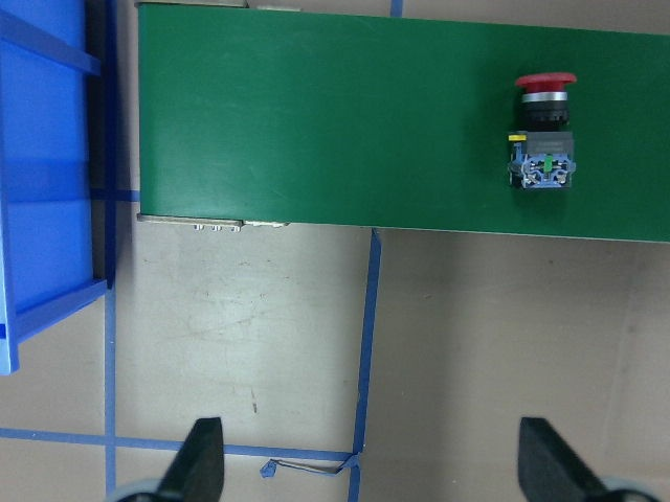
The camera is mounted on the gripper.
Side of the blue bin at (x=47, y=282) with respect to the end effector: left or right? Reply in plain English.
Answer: The side of the gripper that the blue bin at (x=47, y=282) is on is the left.
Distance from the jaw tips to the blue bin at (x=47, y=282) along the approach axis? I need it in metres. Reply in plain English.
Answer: In the pointing direction, the distance still to close between the jaws and the blue bin at (x=47, y=282) is 0.205 m.
